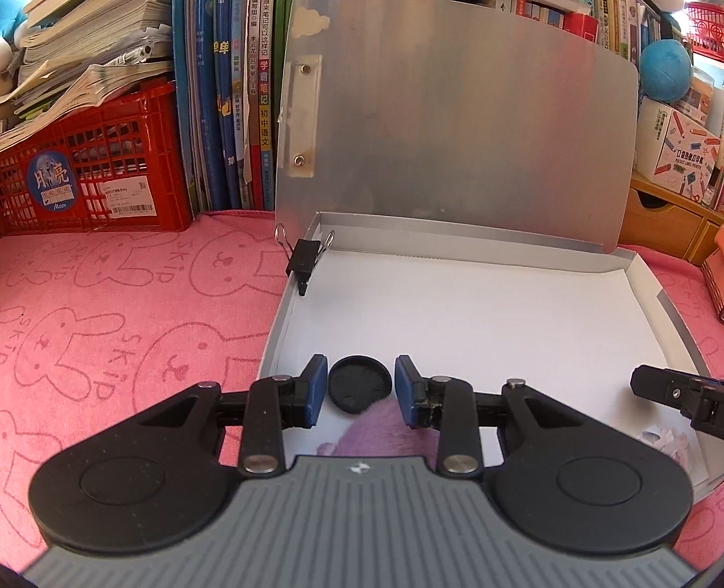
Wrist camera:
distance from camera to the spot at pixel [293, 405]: 97 mm.
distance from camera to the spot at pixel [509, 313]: 221 mm.
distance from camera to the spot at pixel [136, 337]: 187 mm.
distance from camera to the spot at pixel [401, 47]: 215 mm.
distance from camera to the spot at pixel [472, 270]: 255 mm.
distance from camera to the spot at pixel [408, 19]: 204 mm.
